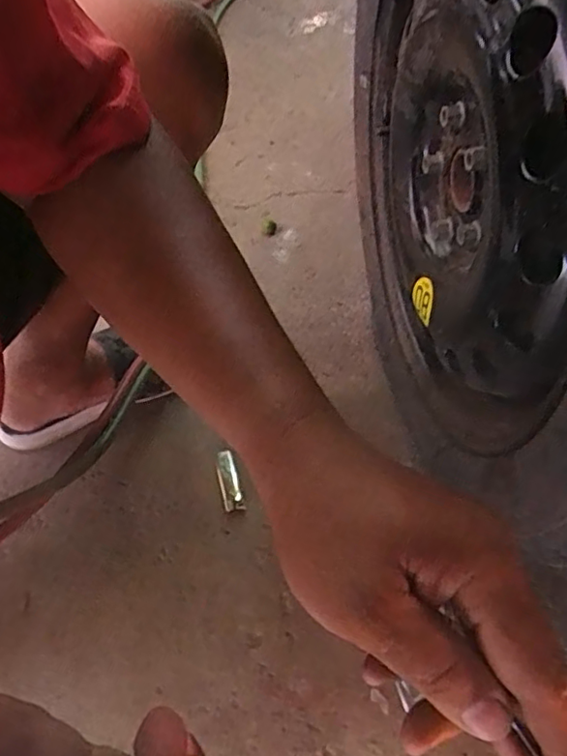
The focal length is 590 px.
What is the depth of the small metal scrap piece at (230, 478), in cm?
74.2
